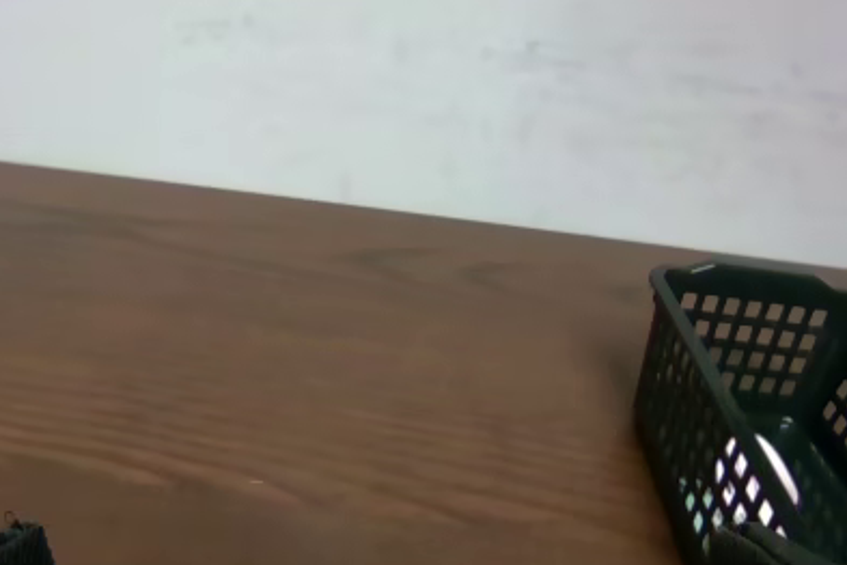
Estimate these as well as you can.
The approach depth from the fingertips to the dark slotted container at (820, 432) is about 252mm.
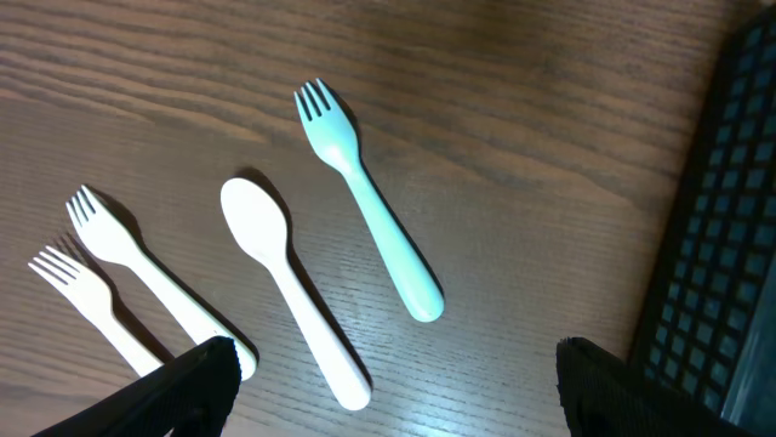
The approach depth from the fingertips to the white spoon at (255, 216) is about 141mm.
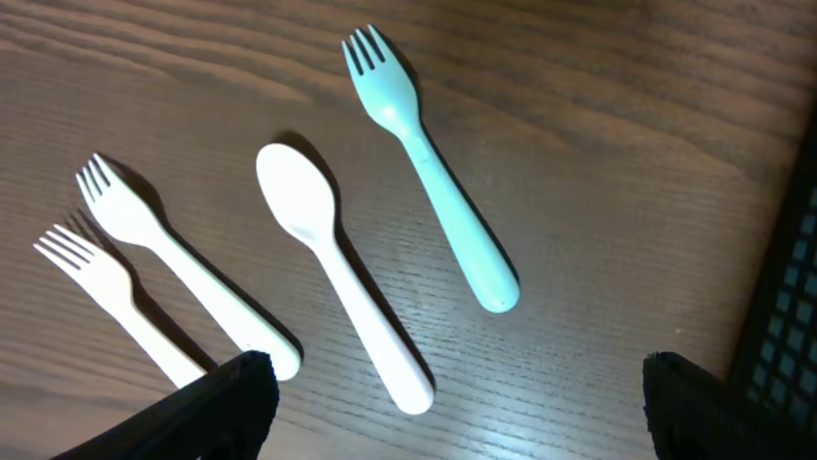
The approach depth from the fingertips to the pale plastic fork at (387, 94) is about 154mm.
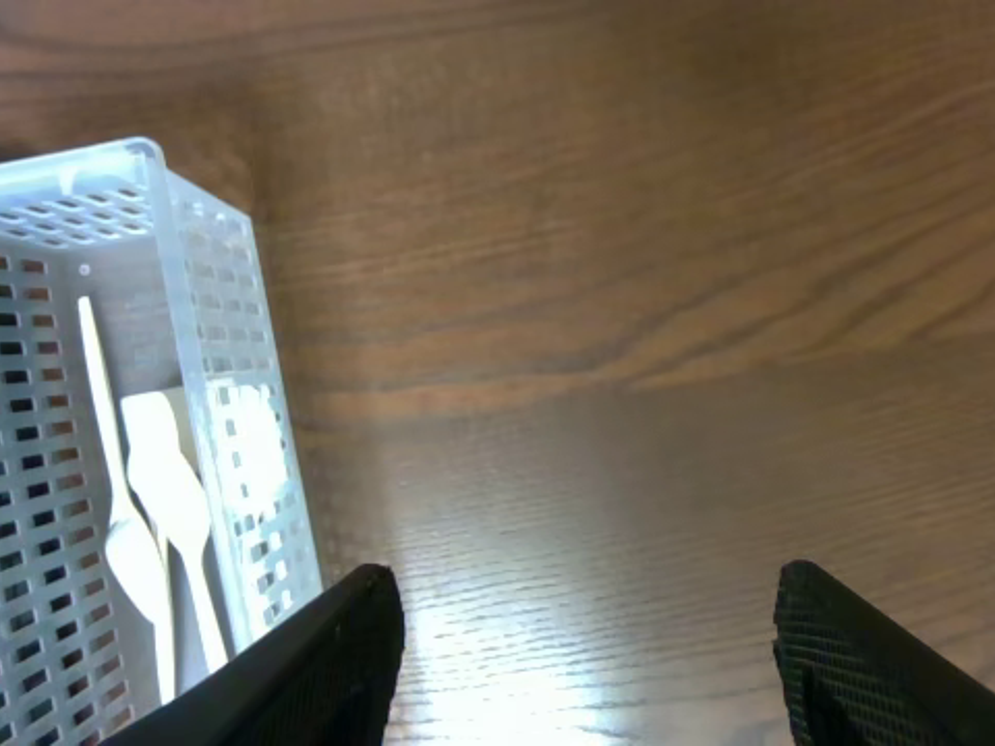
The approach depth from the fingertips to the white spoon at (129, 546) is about 194mm.
